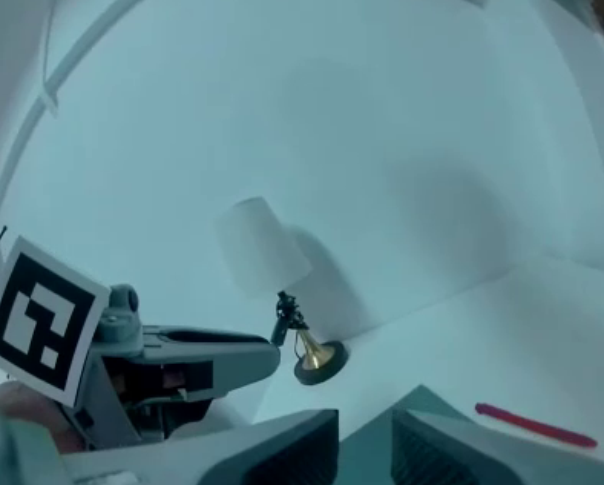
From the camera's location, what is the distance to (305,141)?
54.8cm

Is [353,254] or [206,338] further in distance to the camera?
[353,254]

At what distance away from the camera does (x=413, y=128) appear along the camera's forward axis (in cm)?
49.0

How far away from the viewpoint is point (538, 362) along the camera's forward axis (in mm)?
179

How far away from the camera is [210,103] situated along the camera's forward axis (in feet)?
1.967

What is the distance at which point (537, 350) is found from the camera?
0.197 metres

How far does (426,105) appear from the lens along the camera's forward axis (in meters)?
0.479

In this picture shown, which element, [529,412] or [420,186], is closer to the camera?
[529,412]

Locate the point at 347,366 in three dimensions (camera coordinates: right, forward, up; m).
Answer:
(0.088, 0.441, -0.263)

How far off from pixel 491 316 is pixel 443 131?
44.0cm

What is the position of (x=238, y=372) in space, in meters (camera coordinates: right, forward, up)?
(-0.047, 0.145, -0.086)

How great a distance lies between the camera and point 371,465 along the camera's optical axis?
7.51 inches

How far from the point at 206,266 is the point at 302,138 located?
40.3cm

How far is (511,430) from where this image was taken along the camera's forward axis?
0.127 m

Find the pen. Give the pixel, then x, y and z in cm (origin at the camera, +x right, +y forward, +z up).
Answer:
[535, 428], at (23.2, 10.7, -18.5)

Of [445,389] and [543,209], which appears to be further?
[543,209]

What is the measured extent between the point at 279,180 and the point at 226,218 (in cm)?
18.5

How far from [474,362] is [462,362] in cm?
2.1
